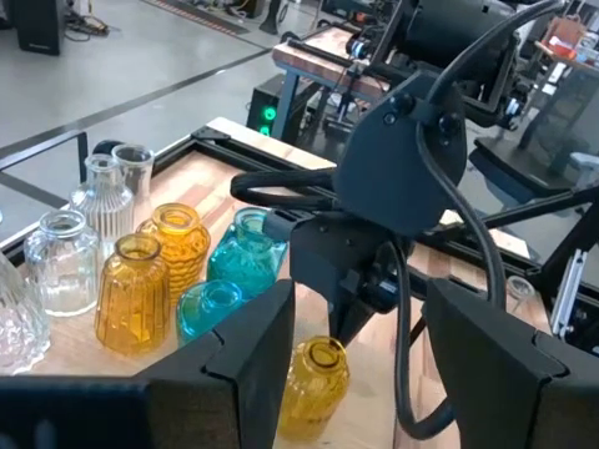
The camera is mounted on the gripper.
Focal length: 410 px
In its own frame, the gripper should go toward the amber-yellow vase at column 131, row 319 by 18.5 cm left and 14.2 cm down.
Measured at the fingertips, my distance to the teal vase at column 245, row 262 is 28.5 cm.
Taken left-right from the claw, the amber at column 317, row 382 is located 1.9 cm left.
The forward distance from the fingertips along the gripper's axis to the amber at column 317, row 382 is 14.5 cm.
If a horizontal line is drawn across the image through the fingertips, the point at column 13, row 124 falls above it.
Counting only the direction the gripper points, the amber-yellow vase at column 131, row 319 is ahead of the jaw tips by 20.8 cm.
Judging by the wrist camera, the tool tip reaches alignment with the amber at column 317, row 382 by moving down.
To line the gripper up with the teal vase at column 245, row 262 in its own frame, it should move 9.0 cm left and 10.5 cm down.
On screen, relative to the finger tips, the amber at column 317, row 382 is lower.
